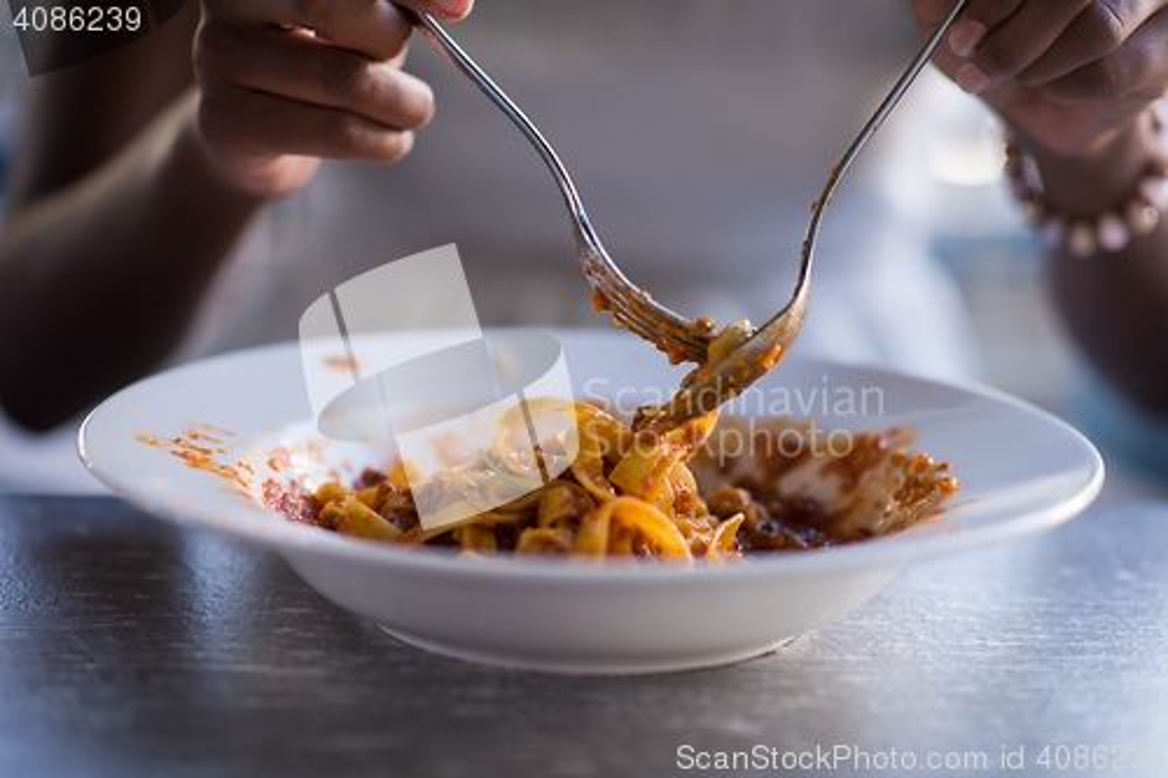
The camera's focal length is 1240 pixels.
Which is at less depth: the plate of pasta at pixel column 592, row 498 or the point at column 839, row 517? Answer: the plate of pasta at pixel column 592, row 498
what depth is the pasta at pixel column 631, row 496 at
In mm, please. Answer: around 319 mm
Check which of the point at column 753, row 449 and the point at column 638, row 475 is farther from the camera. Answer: the point at column 753, row 449
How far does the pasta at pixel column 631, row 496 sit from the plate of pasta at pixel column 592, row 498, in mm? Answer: around 10 mm
